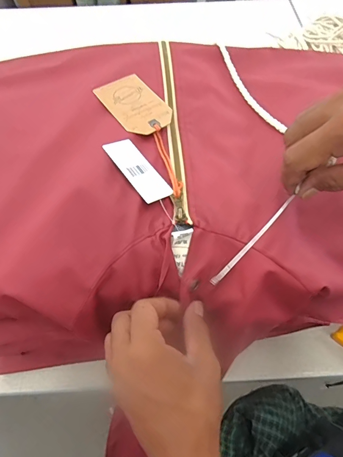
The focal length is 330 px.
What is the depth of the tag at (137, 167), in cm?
32.9
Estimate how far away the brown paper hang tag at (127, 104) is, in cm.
38.2
